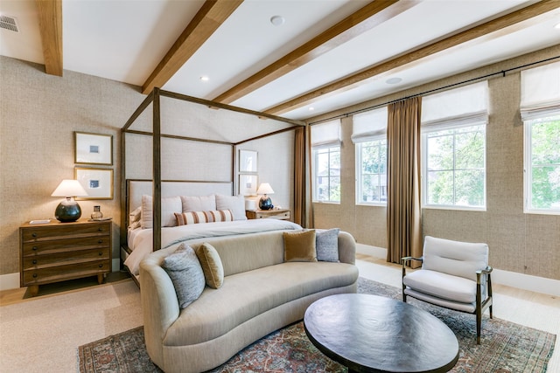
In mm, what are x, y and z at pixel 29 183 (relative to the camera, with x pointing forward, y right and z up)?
(3447, -3332, 47)

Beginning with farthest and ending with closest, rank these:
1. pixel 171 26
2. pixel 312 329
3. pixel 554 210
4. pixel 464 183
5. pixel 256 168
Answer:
1. pixel 256 168
2. pixel 464 183
3. pixel 554 210
4. pixel 171 26
5. pixel 312 329

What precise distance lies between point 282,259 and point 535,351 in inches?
89.5

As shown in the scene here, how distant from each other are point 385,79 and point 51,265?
5.20m

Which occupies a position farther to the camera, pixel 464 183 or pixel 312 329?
pixel 464 183

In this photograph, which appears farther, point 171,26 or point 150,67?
point 150,67

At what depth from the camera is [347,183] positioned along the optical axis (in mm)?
5434

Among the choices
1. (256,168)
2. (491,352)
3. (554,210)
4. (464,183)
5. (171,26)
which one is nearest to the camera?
(491,352)

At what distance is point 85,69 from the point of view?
3695 mm

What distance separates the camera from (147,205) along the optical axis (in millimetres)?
3570

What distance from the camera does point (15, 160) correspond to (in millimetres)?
3363

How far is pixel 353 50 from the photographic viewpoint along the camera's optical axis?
3.12 m

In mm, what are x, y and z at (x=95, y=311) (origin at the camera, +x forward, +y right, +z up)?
(2709, -1924, -1307)

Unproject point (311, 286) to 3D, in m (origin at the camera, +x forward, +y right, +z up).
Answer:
(2.53, 0.31, -0.97)

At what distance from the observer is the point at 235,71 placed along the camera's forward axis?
369 cm

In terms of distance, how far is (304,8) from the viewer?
2.38 m

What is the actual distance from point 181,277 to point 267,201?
3409 mm

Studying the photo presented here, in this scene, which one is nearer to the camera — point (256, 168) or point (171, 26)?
point (171, 26)

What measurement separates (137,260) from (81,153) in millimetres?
2083

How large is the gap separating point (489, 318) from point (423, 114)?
2.99 meters

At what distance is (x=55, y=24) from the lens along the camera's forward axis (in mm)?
2467

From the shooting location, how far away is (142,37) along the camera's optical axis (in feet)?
9.45

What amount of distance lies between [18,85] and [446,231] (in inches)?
251
